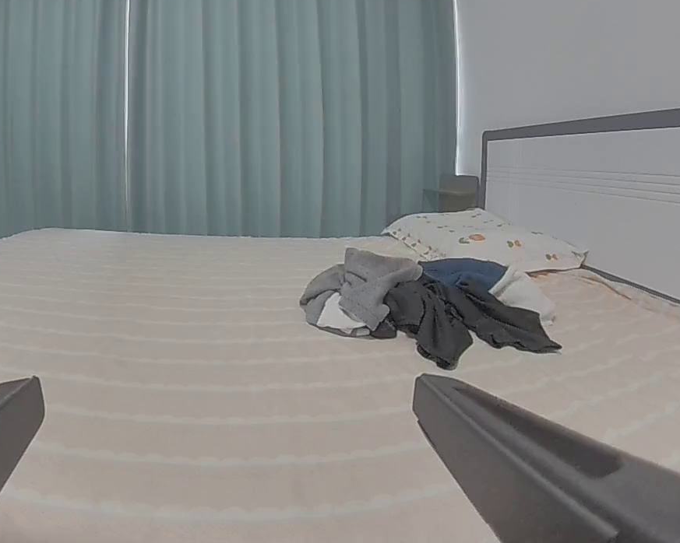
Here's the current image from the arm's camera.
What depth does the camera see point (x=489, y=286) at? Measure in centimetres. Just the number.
88.6
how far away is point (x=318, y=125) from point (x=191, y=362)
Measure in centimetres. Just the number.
153.7
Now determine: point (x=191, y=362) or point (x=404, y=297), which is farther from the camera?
point (x=404, y=297)
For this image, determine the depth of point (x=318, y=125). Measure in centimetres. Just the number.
188.6
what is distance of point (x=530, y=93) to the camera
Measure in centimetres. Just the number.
139.7
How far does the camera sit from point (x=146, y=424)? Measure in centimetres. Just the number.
45.4
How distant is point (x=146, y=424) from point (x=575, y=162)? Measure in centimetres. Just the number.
131.7
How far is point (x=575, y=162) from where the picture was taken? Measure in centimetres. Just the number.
119.4
